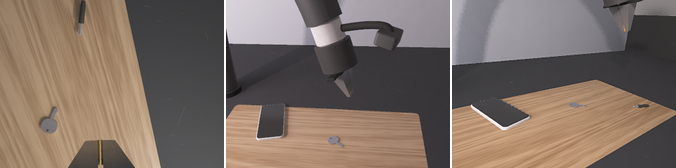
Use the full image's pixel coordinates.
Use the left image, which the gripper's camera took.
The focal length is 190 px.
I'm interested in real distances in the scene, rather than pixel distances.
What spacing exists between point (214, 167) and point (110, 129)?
0.249m

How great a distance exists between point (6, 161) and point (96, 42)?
26.9 cm

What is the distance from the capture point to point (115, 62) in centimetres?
32.6

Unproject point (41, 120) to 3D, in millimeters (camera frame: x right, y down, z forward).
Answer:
(-125, 64, 325)

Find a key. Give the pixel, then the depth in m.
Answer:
(50,123), 0.325 m

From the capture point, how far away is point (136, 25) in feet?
1.048

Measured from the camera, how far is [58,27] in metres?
0.300

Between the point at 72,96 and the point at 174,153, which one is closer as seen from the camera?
the point at 72,96

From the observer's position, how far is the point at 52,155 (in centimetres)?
34.1

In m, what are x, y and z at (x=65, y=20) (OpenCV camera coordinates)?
(-0.076, -0.101, 0.299)

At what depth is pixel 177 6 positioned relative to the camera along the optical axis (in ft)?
1.065

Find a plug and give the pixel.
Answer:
(82,15)

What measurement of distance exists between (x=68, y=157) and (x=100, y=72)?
0.565 feet

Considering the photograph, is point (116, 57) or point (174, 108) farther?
point (174, 108)

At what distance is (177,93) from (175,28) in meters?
0.117

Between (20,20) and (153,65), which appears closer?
(20,20)

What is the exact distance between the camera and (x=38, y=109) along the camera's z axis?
1.051ft

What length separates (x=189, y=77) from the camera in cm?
35.5

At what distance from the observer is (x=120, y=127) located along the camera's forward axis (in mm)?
352
